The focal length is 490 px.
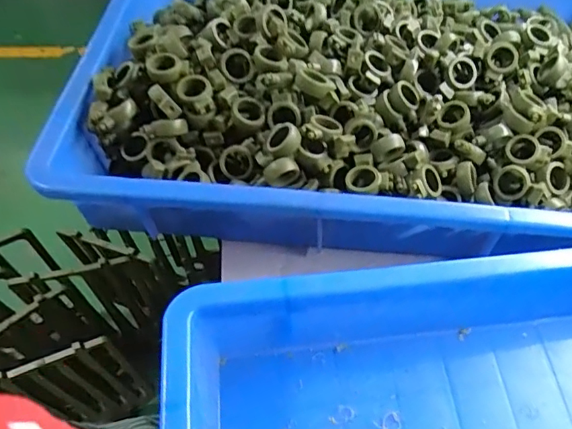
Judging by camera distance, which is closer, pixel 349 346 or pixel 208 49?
pixel 349 346

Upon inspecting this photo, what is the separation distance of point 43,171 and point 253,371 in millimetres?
206

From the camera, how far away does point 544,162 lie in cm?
37.2

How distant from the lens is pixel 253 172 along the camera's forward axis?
1.336ft

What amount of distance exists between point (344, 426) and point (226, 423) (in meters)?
0.083

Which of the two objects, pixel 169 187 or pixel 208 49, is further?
pixel 208 49

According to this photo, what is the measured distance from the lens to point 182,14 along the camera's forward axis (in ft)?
1.651

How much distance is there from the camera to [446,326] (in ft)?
1.178

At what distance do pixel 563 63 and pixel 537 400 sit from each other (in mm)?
276

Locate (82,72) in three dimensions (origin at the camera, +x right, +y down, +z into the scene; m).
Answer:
(-0.163, -0.113, 0.446)

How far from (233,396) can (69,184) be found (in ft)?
0.630

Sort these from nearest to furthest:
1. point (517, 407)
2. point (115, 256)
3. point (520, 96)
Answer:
point (517, 407)
point (520, 96)
point (115, 256)

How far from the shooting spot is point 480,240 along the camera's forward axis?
0.379 metres

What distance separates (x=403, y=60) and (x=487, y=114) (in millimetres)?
85

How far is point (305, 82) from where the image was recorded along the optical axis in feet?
1.300

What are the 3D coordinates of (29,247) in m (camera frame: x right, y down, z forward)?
(-0.480, 0.070, 1.002)

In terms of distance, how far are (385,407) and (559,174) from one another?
0.752 feet

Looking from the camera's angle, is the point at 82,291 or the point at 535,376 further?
the point at 82,291

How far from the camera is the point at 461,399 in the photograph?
0.333 metres

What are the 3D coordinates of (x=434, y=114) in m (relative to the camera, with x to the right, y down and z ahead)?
(0.120, -0.079, 0.392)

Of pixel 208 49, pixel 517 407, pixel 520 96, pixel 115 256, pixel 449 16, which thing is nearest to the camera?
pixel 517 407

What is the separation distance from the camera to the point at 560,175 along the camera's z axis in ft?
1.225

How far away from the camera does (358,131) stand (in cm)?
39.7
